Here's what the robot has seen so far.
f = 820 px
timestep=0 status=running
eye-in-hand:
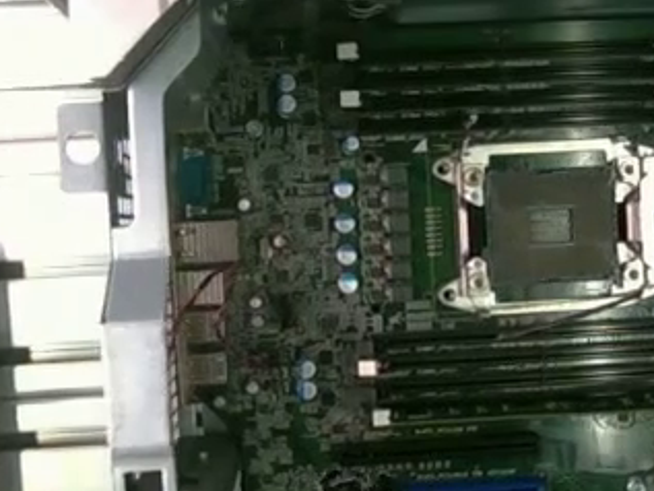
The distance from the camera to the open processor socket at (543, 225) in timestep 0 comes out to 359 mm.
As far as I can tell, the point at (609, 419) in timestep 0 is 362 mm from the camera.
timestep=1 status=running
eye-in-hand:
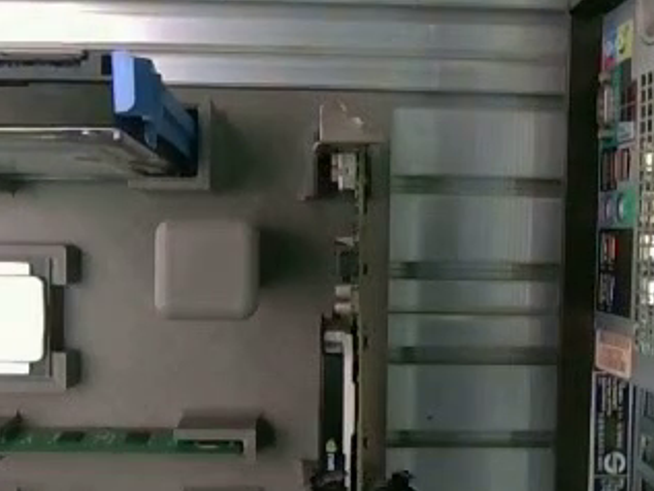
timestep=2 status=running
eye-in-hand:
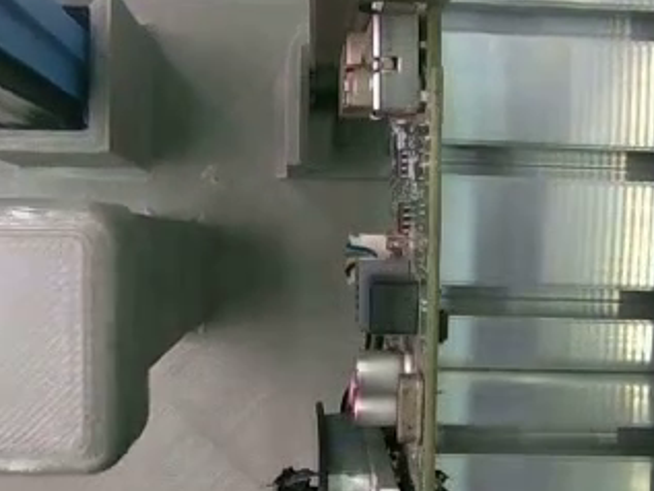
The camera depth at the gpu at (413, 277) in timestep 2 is 128 mm.
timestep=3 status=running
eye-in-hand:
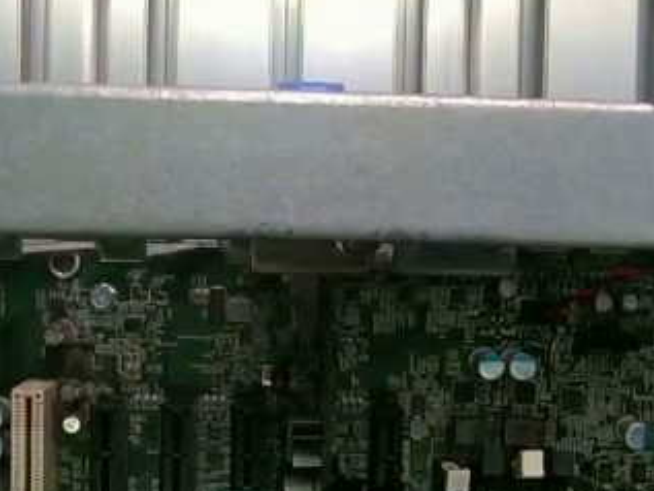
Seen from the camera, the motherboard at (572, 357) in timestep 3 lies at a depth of 245 mm.
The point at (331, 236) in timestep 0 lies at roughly 357 mm from the camera.
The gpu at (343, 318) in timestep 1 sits 310 mm from the camera.
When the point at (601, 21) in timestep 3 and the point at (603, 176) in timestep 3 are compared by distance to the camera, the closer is the point at (603, 176) in timestep 3.
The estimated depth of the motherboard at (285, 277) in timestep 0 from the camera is 357 mm.
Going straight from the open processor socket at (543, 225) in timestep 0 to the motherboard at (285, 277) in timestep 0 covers 116 mm.
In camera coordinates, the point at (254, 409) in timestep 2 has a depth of 223 mm.
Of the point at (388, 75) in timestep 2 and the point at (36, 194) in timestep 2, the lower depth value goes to the point at (388, 75) in timestep 2.
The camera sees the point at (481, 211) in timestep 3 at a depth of 92 mm.
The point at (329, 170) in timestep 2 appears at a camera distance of 214 mm.
